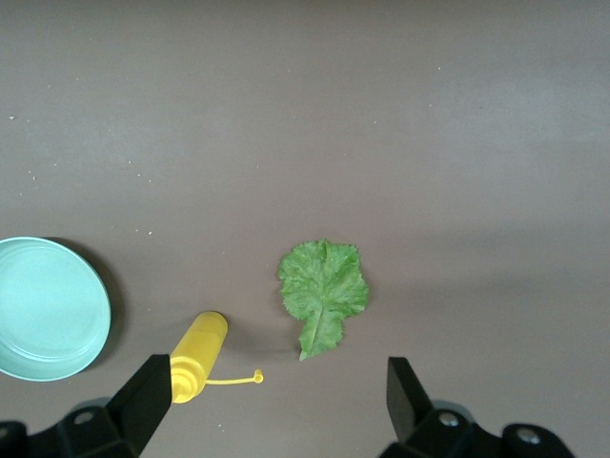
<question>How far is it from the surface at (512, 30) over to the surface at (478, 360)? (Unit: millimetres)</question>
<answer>About 441 mm.</answer>
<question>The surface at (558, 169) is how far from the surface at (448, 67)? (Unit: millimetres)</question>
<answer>About 199 mm.</answer>
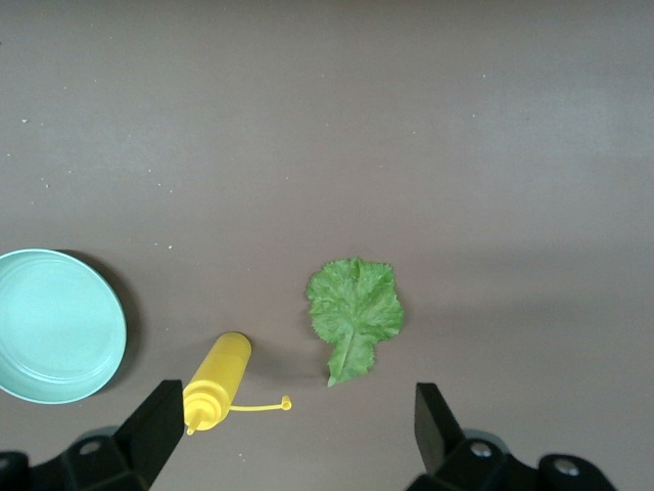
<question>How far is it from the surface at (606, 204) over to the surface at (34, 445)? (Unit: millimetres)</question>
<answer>About 812 mm.</answer>
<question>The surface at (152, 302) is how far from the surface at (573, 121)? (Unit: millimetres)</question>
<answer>About 564 mm.</answer>
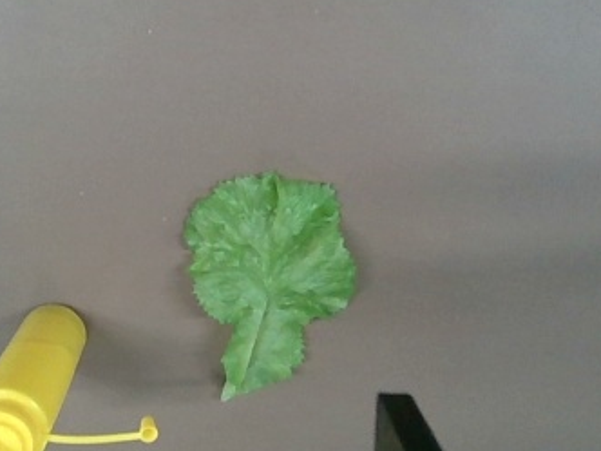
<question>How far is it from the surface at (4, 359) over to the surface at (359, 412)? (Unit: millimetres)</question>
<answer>About 263 mm.</answer>
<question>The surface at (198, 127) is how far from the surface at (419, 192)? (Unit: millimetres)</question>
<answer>About 163 mm.</answer>
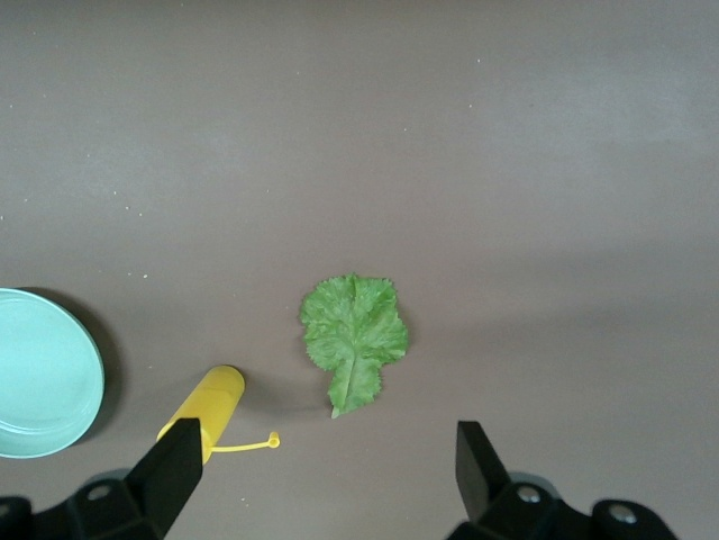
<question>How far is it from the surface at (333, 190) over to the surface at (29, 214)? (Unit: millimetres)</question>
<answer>About 334 mm.</answer>
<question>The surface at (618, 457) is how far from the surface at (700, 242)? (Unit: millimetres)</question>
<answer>About 274 mm.</answer>
